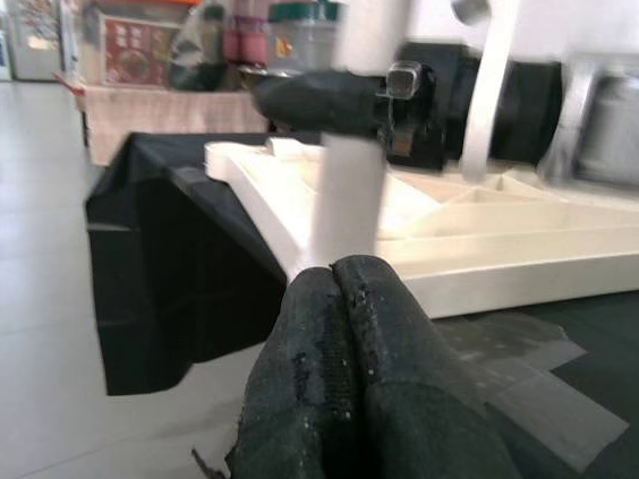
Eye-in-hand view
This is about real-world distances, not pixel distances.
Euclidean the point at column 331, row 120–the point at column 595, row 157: 11.5 centimetres
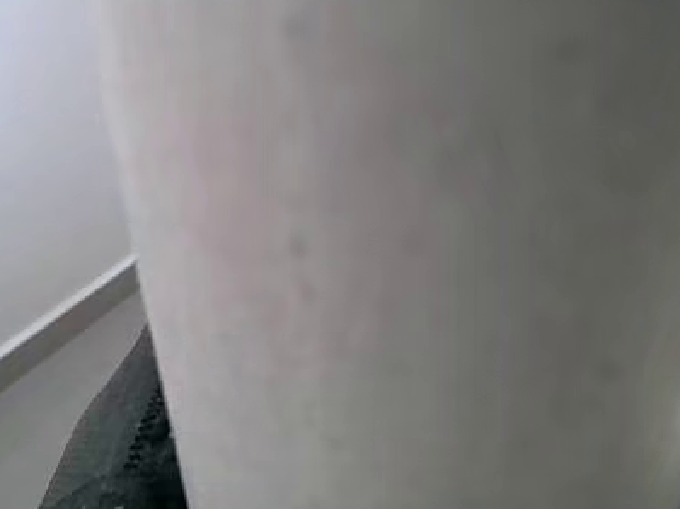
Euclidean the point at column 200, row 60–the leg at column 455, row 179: 1.9 centimetres
